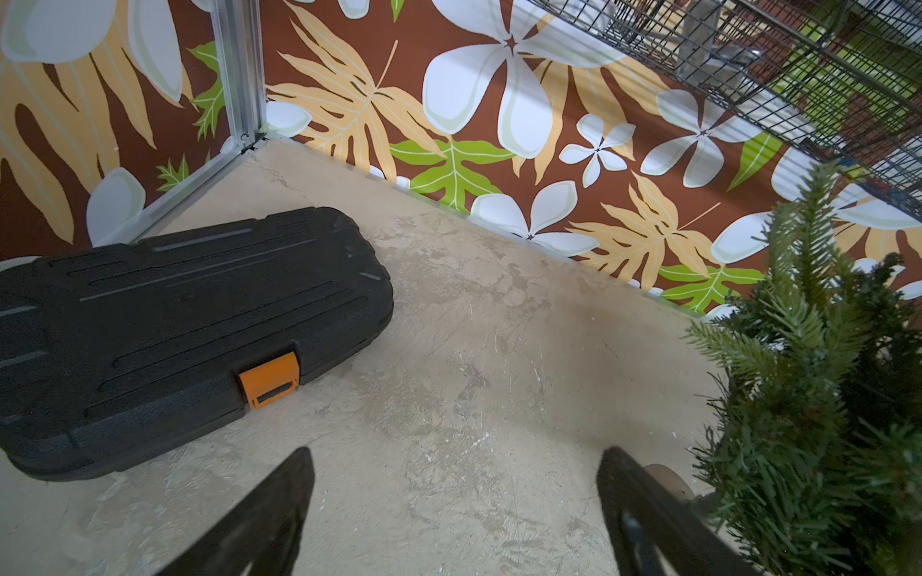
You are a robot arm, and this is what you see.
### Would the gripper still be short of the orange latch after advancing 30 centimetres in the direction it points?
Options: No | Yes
No

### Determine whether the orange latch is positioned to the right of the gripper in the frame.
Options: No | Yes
No

